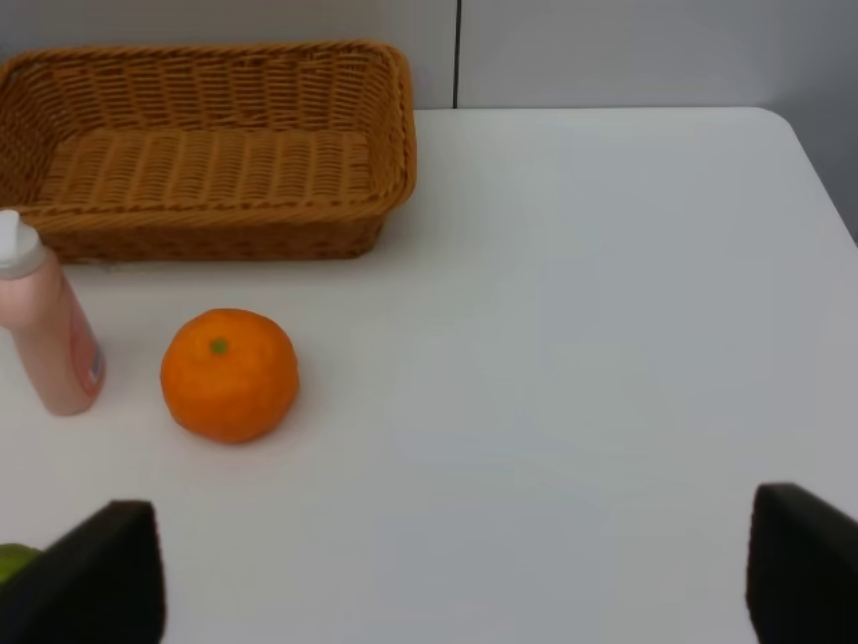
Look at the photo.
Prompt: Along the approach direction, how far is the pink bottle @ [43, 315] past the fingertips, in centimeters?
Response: 28.0 cm in the pointing direction.

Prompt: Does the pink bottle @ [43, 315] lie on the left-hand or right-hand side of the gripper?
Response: Left for the pink bottle @ [43, 315].

